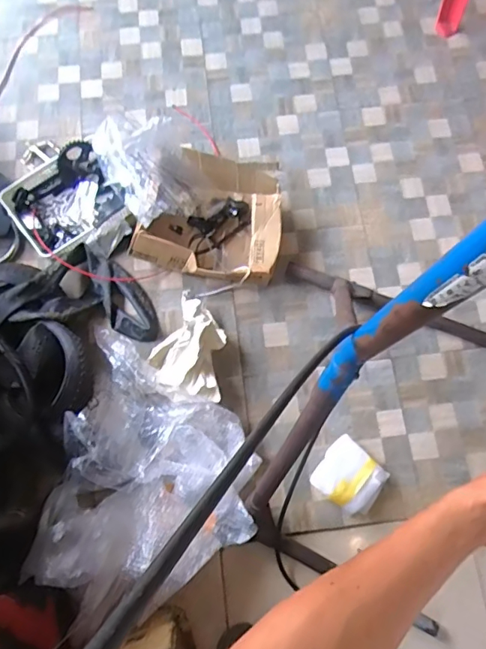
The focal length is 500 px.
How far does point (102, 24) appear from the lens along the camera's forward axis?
5.352ft

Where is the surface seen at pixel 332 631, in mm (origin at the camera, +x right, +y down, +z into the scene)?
(62, 213, 345)

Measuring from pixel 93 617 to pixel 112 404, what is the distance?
1.445 ft

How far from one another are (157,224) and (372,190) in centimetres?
64.0

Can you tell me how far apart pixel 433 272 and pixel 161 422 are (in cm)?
89.7

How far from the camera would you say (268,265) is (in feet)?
4.174

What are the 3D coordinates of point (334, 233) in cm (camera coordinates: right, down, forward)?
(26.3, -26.3, 143.1)

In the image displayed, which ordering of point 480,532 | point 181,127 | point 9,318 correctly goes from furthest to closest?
point 181,127 → point 9,318 → point 480,532

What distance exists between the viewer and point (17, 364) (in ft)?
3.931

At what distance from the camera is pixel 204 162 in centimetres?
134.8

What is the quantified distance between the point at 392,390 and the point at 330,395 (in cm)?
58.4

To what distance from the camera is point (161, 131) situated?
122.2cm

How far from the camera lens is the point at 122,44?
1.612 metres

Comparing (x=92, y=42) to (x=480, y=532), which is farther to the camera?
(x=92, y=42)

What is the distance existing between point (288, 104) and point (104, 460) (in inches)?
46.29

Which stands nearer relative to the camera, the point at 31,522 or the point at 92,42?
the point at 31,522

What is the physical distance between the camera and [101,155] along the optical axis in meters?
1.166

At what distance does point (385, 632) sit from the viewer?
36.5 cm

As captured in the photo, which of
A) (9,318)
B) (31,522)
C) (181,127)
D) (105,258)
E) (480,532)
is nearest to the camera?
(480,532)

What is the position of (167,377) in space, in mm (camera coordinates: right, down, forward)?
(-190, 134, 1253)

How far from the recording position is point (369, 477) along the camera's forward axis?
1182mm

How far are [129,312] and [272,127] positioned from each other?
2.378ft
